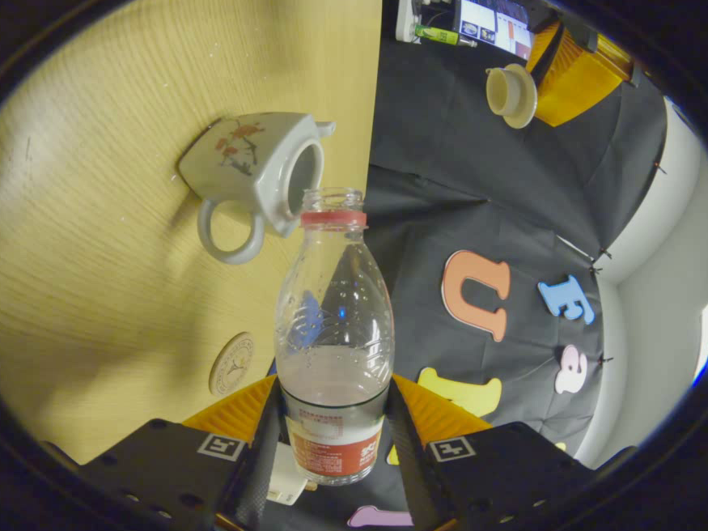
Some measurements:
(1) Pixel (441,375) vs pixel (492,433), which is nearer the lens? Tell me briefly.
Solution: pixel (492,433)
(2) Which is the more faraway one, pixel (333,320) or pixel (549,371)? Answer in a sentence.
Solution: Pixel (549,371), it's more distant.
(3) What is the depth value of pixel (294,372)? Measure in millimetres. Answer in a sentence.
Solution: The camera is 104 mm from pixel (294,372).
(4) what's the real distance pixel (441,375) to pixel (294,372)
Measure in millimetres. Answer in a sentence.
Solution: They're about 650 mm apart.
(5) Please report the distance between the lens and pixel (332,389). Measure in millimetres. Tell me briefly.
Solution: 101 mm, roughly.
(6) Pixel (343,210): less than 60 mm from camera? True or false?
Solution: false
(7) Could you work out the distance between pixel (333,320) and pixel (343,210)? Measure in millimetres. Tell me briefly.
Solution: Close to 50 mm.
